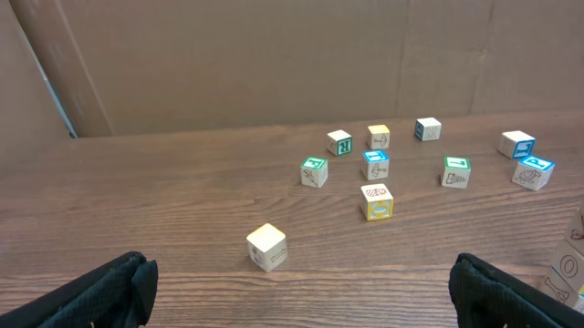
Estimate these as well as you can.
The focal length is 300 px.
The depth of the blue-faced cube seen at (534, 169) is 367 mm.
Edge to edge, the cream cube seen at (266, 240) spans 41 mm.
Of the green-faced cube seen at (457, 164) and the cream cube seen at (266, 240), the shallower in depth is the cream cube.
